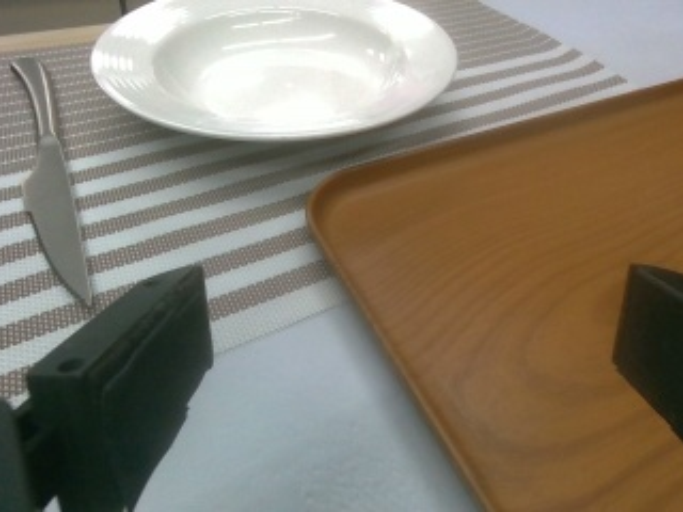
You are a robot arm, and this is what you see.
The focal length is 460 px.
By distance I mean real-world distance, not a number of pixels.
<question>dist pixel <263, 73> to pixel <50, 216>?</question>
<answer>Around 16.0 centimetres.</answer>
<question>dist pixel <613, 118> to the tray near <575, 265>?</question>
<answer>Around 14.4 centimetres.</answer>
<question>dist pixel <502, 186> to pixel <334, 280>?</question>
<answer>Around 10.8 centimetres.</answer>
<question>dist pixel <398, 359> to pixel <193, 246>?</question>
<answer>Around 10.8 centimetres.</answer>
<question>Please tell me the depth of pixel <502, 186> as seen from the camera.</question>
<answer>It's roughly 24.1 centimetres from the lens.</answer>
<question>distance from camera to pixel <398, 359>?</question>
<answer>16.3 centimetres from the camera.</answer>
